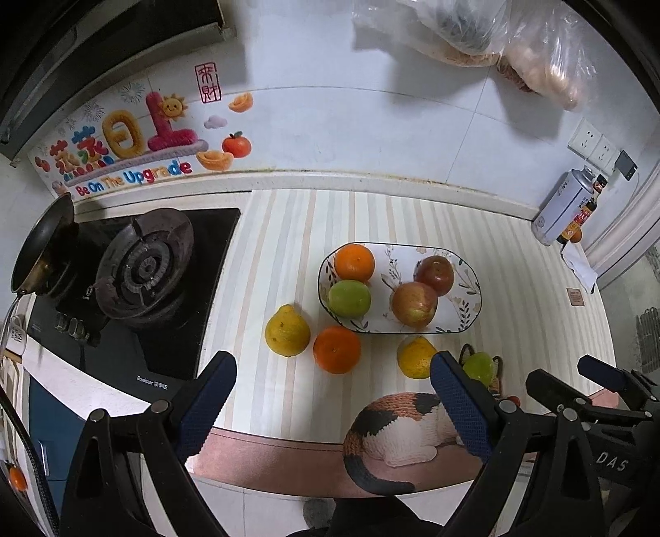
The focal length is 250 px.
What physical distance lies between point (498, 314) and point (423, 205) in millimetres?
279

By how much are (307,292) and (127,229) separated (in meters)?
0.416

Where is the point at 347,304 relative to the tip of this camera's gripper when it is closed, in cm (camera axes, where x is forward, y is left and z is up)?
(20.9, -2.1, 0.3)

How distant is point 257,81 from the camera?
0.309 metres

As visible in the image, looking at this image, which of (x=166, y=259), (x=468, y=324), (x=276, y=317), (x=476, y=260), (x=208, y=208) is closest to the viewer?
(x=276, y=317)

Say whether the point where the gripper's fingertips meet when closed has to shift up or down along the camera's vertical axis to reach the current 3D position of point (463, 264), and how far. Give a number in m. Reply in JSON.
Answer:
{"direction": "up", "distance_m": 0.064}

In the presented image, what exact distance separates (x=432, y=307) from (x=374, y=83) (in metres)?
0.363

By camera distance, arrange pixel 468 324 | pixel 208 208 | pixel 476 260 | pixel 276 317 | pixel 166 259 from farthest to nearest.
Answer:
pixel 208 208 → pixel 476 260 → pixel 166 259 → pixel 468 324 → pixel 276 317

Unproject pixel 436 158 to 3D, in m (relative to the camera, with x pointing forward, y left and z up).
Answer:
(0.435, -0.210, 0.246)

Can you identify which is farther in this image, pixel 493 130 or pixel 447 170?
pixel 447 170

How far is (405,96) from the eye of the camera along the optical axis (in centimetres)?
32.8

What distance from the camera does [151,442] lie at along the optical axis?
4.8cm

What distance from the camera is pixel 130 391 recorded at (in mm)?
297

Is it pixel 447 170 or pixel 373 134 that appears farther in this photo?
pixel 447 170

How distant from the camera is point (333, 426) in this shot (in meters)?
0.308

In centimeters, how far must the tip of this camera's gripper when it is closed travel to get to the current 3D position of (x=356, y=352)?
20.1

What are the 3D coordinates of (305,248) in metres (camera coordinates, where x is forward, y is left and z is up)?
(0.446, 0.047, 0.057)

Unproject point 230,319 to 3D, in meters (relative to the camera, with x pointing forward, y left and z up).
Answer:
(0.377, 0.161, -0.062)

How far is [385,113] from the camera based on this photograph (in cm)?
36.3

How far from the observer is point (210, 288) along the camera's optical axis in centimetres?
39.9

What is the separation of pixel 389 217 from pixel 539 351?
0.413 meters

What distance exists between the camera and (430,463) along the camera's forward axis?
0.276 meters

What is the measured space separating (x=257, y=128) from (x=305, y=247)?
0.248m

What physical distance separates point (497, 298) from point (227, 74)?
24.76 inches

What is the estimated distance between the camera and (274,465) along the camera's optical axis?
0.901 feet

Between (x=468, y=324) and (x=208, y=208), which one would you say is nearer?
(x=468, y=324)

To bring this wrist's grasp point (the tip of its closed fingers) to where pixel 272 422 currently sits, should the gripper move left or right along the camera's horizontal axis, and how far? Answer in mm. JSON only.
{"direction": "left", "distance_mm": 83}
